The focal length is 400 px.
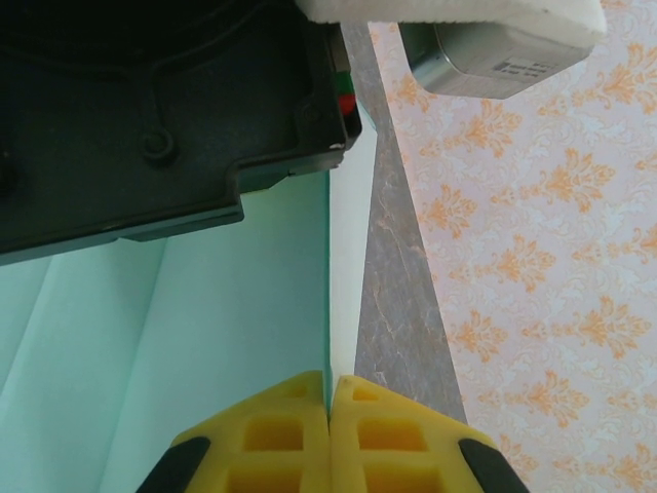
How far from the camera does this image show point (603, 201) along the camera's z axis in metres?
0.36

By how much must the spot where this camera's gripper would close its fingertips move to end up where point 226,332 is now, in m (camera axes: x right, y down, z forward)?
(-0.041, -0.002, 0.058)

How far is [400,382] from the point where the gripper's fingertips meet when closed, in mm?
285

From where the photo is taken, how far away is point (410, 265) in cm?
41.8

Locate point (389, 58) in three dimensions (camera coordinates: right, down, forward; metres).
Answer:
(0.065, -0.211, 0.455)

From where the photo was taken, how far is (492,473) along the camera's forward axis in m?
0.06

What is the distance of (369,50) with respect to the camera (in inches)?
17.38

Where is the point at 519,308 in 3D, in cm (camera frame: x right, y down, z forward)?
(19.6, 6.8, 41.8)

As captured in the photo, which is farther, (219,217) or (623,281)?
(623,281)

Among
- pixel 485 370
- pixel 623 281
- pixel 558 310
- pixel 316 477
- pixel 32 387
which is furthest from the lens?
pixel 485 370

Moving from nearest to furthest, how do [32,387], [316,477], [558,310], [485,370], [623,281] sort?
[316,477], [32,387], [623,281], [558,310], [485,370]

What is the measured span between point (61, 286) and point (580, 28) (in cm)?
17.5

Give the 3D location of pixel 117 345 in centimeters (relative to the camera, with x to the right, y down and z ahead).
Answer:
(-8.9, 4.3, 16.5)

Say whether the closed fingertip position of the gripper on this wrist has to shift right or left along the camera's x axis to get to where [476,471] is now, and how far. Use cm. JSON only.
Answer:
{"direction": "right", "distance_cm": 2.0}

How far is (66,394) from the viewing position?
0.488ft

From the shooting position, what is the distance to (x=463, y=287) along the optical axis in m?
0.45

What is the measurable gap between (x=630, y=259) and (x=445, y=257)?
0.17m

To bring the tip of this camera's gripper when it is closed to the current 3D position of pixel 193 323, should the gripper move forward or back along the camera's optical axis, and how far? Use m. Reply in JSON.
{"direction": "forward", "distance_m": 0.067}

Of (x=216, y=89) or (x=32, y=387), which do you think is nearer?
(x=216, y=89)

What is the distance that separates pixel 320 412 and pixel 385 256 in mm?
310

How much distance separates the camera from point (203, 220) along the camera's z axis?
0.211ft

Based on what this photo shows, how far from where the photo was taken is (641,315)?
0.36m

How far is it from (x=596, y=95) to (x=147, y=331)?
0.40m

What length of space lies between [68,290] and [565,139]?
40.6cm

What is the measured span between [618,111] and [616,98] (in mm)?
12

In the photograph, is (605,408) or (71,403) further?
(605,408)

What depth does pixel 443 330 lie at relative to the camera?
1.504 ft
